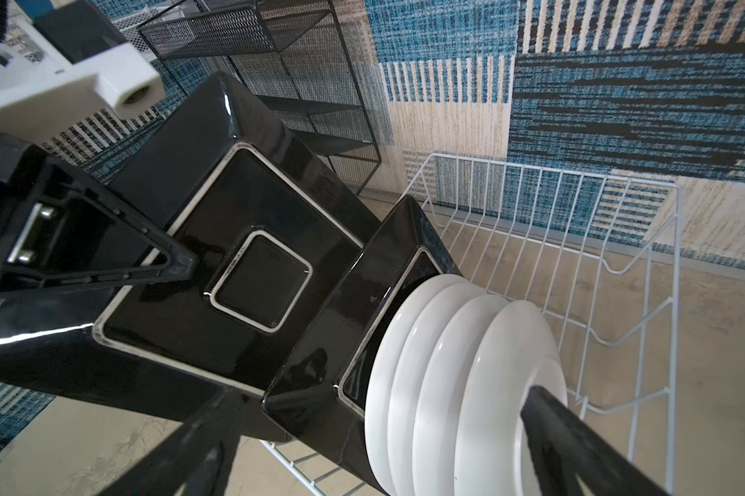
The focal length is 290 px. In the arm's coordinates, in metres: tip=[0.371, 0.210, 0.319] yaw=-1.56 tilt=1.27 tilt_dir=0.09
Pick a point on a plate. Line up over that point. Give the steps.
Plate: at (438, 403)
Going straight down, the gripper lands at: (431, 484)
Error right in the picture ≈ 0.012 m
Error up in the picture ≈ 0.040 m
Picture right, in the arm's axes = (cos(yaw), sin(yaw)) = (cos(-1.56), sin(-1.56)) = (0.011, -1.000)
Picture up, in the arm's axes = (-sin(yaw), cos(yaw)) = (1.000, 0.011)
Move = error right · picture right + error up · picture up = 0.012 · (0.011, -1.000) + 0.040 · (1.000, 0.011) = (0.040, -0.012) m
Goal = tip + move = (0.371, 0.210) + (0.040, -0.012) = (0.411, 0.198) m
Length of the move = √(0.040² + (-0.012)²) = 0.042 m
Lined up to begin with (within 0.02 m)? 0.042 ≥ 0.02, so no
